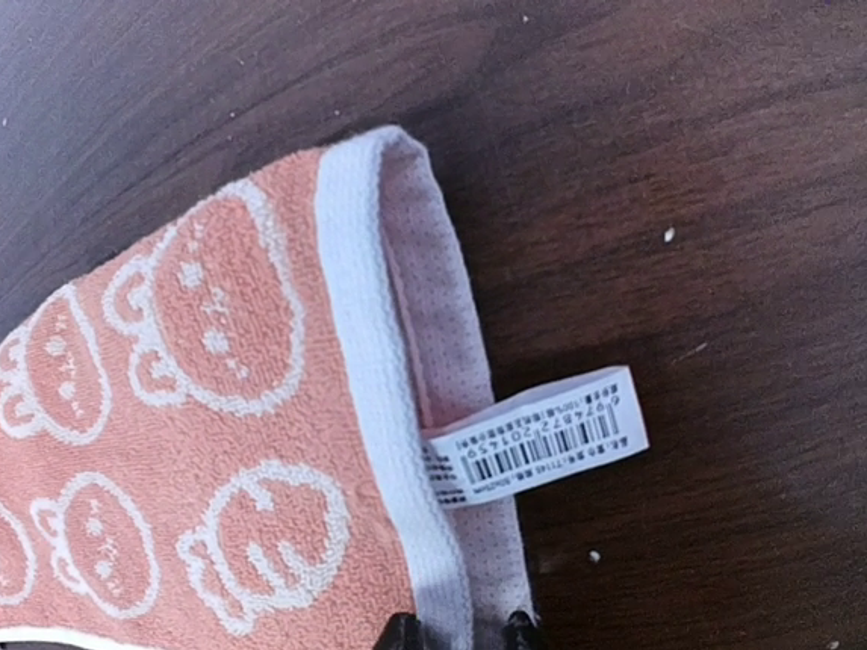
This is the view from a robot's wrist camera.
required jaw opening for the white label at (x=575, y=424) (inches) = 0.6
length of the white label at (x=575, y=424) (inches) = 1.4
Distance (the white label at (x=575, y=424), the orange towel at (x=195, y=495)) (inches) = 3.7
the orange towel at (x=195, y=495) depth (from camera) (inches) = 4.6
